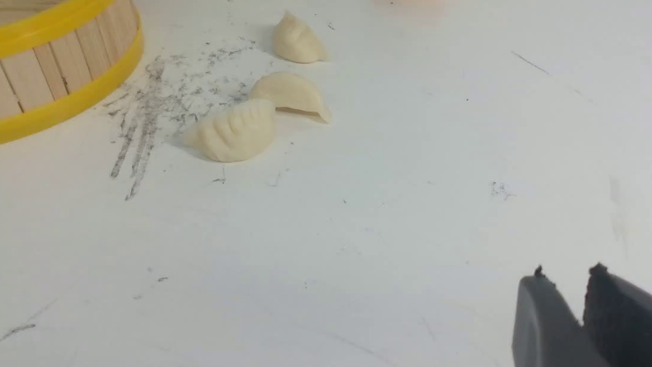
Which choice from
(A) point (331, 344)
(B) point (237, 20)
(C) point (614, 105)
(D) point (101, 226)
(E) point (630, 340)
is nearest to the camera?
(E) point (630, 340)

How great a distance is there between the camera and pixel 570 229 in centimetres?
28.3

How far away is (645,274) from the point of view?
0.261 m

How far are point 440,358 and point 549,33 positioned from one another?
32.0cm

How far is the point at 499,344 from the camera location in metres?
0.235

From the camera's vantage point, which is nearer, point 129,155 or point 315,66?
point 129,155

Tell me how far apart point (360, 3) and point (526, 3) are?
0.492ft

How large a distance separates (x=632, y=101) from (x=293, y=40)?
24.7cm

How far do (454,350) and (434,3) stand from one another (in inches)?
13.57

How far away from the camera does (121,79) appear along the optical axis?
388mm

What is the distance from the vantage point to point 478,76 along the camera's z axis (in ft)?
1.294

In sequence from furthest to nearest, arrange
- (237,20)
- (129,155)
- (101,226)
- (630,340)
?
(237,20) > (129,155) > (101,226) > (630,340)

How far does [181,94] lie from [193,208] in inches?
4.50

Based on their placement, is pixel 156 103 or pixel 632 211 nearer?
pixel 632 211

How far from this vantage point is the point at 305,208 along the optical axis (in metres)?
0.298

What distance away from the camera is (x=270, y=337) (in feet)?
0.789

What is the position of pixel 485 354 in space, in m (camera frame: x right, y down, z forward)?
(0.069, 0.074, 0.231)

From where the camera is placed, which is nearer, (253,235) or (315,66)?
(253,235)

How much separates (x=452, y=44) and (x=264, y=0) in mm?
175

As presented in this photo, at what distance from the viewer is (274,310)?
0.250 metres

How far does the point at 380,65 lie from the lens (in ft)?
1.334

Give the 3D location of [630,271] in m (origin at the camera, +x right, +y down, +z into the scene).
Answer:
(0.151, 0.044, 0.262)

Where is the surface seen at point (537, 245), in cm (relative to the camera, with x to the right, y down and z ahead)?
(11.0, 3.2, 27.5)
